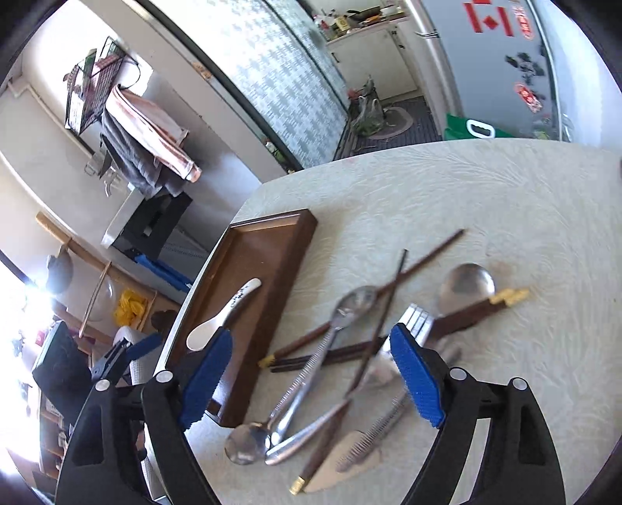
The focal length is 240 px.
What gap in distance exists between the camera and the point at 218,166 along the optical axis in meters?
0.724

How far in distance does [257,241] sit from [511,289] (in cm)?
32.7

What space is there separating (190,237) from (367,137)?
4.305 feet

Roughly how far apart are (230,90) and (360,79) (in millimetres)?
1362

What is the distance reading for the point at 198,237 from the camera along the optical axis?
1.214m

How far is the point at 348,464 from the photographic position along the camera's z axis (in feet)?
0.449

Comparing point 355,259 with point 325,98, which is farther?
point 325,98

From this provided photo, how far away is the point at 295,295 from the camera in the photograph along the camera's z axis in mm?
271

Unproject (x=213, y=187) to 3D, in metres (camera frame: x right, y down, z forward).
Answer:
(-0.375, -0.289, 0.839)

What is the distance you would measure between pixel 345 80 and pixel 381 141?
0.754 m

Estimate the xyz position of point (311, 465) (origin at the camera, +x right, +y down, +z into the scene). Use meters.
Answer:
(0.001, 0.173, 0.149)

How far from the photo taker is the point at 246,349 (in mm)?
226

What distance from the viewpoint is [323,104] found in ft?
4.056

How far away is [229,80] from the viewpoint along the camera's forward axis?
670 mm

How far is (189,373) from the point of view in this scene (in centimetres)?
7.3

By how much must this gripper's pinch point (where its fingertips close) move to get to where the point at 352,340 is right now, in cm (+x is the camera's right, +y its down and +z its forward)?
(3.7, 3.3, 7.3)

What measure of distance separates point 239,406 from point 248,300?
135 mm

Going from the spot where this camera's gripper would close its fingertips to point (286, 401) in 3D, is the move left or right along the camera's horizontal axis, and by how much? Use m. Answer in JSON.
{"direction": "left", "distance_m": 0.024}

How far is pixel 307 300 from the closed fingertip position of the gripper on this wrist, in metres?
0.127

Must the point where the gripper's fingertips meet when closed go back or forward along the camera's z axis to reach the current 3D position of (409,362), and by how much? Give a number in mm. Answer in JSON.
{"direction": "back", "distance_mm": 40}

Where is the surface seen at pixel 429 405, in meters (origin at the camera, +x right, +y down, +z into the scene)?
(0.042, 0.051, 0.065)

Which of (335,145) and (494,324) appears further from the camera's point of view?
(335,145)

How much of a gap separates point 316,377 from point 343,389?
0.098 feet

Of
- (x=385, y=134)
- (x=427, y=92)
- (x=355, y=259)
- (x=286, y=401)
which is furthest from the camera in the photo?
(x=385, y=134)

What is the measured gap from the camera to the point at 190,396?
0.066 m

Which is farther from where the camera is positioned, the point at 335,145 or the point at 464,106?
the point at 335,145

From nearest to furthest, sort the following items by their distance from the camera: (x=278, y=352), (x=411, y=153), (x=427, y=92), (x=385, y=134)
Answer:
(x=278, y=352) < (x=411, y=153) < (x=427, y=92) < (x=385, y=134)
